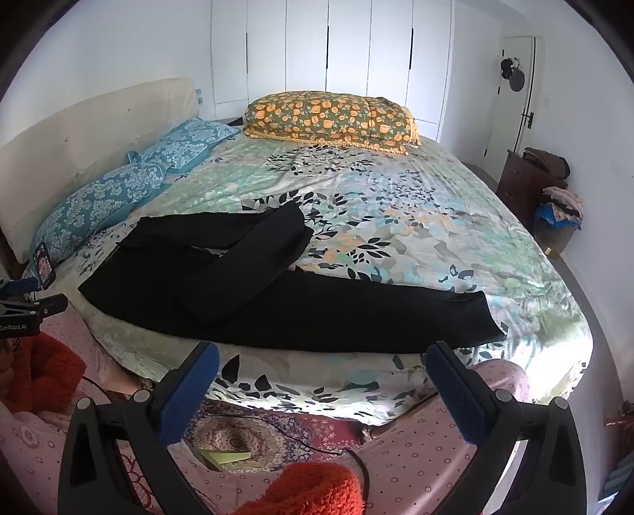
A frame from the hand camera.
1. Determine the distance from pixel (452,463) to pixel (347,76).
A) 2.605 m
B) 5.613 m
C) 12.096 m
A
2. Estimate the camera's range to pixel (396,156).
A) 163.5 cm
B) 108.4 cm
B
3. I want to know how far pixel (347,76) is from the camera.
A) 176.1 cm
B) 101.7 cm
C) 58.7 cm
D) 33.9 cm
A
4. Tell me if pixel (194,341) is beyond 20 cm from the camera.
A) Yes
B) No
A
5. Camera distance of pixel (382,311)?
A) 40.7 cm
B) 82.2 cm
A
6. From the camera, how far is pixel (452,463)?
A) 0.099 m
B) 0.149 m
B
